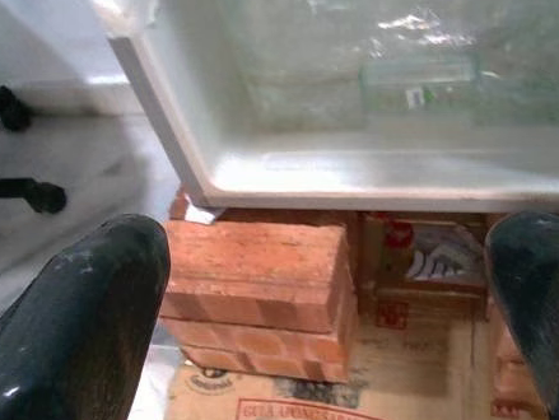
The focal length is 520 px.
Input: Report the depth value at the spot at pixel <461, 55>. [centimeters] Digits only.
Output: 46.6
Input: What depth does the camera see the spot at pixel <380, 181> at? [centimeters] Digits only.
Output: 49.3
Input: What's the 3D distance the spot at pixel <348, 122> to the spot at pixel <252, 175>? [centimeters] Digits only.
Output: 11.4
